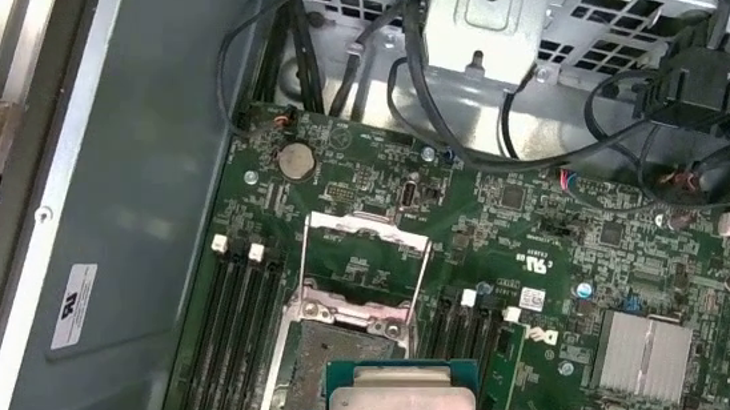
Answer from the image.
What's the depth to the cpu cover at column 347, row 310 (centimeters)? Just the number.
28.5
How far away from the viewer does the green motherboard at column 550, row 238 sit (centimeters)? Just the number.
29.5
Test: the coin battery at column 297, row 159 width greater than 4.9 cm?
No.
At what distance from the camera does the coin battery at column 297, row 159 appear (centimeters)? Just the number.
29.4
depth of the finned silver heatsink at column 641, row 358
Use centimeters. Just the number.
27.9
